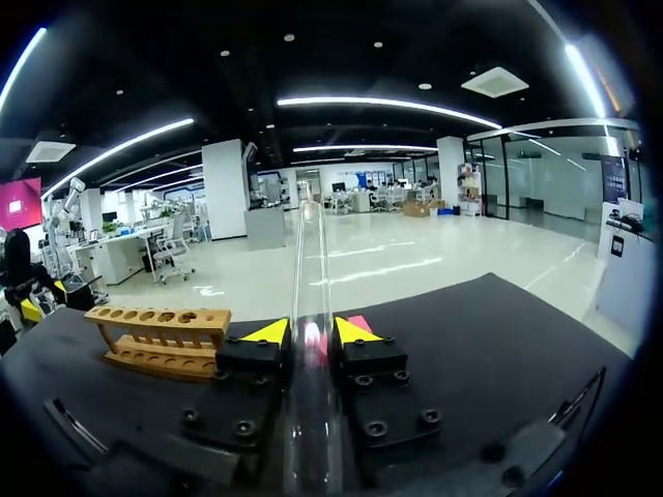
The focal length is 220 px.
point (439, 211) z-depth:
5.20 m
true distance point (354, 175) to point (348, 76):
2.88 m
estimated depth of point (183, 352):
0.22 m
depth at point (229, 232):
4.88 m
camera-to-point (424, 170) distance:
5.42 m
